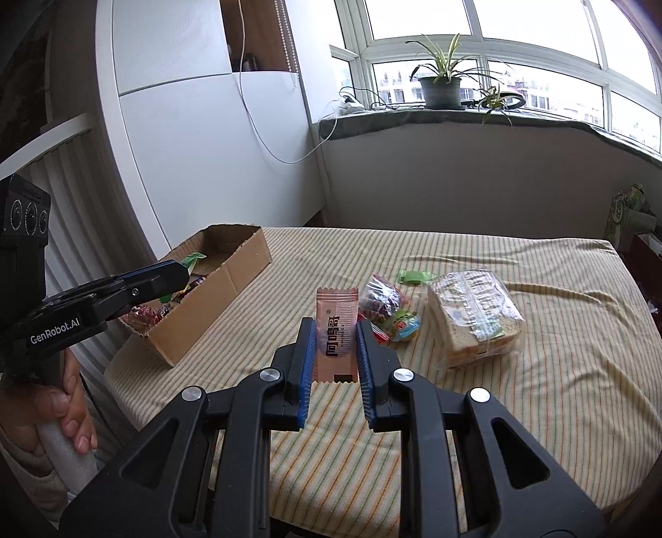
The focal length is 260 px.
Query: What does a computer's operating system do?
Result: It manages the computer's hardware and lets other programs run.
Query: What distance is the point at <277, 165> from the camera at? A rough figure will do.
Result: I'd estimate 0.69 metres.
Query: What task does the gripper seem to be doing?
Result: It seems to be picking up or moving a small wrapped snack, perhaps to or from the cardboard box.
Query: Tell me whether the wrapped bread loaf seen at <474, 317> is closer to the camera than the small green packet seen at <414, 275>. Answer yes or no.
Result: yes
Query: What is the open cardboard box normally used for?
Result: A cardboard box is normally used for storing or carrying things.
Query: What distance separates the pink snack packet seen at <335, 331> from the camera? A rough figure will do.
Result: It's roughly 0.12 metres from the lens.
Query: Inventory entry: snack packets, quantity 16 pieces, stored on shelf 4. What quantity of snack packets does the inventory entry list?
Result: The entry lists 16 pieces of snack packets.
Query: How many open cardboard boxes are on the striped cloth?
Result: One box
